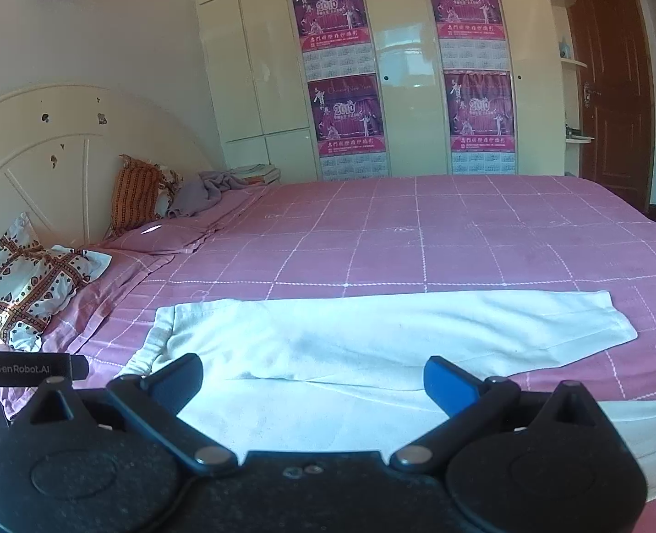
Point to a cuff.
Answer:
(611, 318)

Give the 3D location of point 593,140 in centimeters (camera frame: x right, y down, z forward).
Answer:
(204.0, -97.8, 188.4)

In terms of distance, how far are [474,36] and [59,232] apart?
2.141m

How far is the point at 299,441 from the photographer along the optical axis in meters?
0.370

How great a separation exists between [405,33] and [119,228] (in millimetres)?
1699

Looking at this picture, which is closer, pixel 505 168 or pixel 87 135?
pixel 87 135

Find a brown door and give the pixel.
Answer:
(606, 80)

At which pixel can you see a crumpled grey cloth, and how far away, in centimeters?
(206, 190), 135.4 centimeters

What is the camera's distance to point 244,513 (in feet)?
0.135

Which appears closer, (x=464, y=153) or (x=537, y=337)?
(x=537, y=337)

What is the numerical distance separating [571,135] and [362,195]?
1636 millimetres

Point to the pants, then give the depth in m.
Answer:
(369, 332), 0.544 m

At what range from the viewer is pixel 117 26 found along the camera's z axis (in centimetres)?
103.0

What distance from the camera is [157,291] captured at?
2.551ft

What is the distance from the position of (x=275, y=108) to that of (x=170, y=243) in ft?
4.106

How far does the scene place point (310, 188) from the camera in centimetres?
142.4

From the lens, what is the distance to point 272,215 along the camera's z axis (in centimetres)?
120.0

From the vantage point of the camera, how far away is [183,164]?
5.230 feet

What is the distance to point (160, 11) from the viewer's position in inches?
50.64

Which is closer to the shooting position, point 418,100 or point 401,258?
point 401,258

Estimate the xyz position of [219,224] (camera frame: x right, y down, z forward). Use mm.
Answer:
(-391, -154, 1183)
